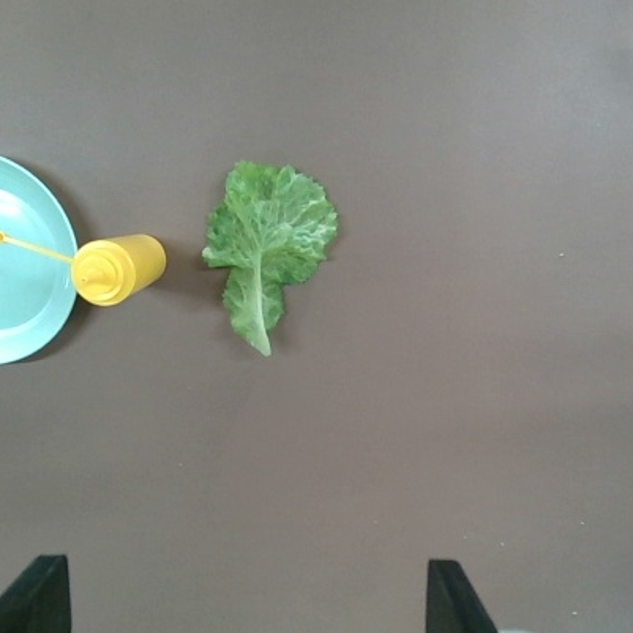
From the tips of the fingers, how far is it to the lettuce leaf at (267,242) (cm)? 42.6
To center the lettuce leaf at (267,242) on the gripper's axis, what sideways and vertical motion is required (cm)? left 1.0, up 11.3
